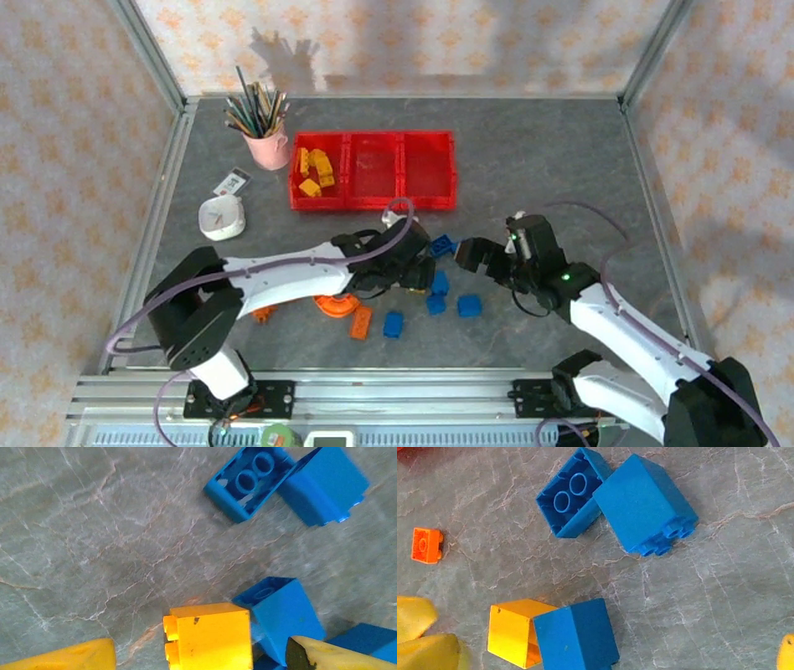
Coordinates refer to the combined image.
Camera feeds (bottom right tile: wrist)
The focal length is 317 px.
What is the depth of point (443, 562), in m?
0.30
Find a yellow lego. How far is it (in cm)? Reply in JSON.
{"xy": [512, 633], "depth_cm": 19.9}
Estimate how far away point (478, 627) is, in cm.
26.9
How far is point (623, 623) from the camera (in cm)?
19.0
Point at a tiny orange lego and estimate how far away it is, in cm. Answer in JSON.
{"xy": [426, 544], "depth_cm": 29.9}
